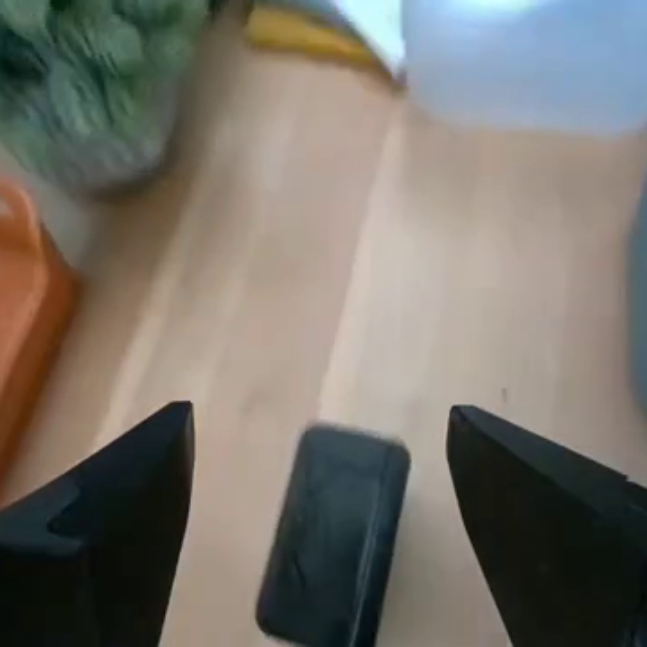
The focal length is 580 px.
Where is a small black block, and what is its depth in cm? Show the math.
Pixel: (336, 532)
Endpoints: (279, 528), (393, 550)
Apparent size = sqrt((393 - 279)**2 + (550 - 528)**2) = 116 px
True size ~ 3.0 cm
Depth = focal length * true size / apparent size = 580 * 3.0 / 116 = 15.0 cm
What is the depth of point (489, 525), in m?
0.088
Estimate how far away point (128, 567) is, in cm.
7.0
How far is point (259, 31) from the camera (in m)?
0.341
